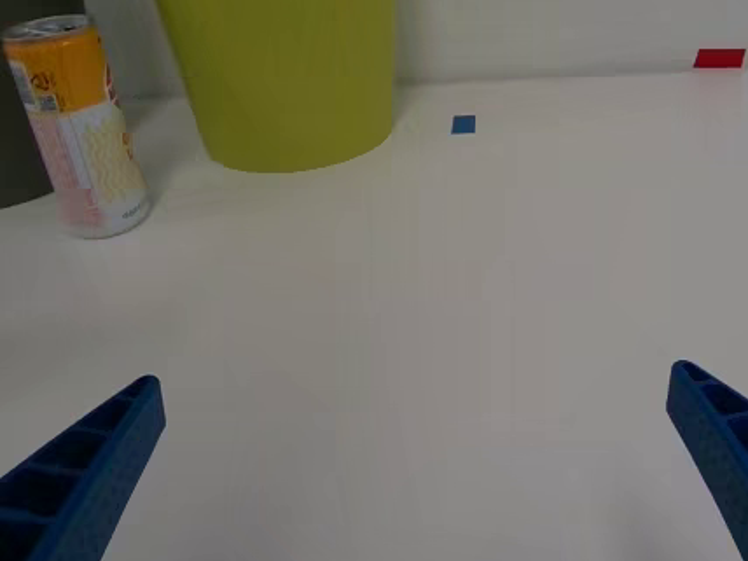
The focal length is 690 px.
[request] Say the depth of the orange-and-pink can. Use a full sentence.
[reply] The scene depth at the orange-and-pink can is 409 millimetres.
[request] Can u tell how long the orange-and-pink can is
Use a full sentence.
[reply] At full length, the orange-and-pink can measures close to 140 millimetres.
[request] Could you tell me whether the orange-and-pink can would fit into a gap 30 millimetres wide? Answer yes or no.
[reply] No
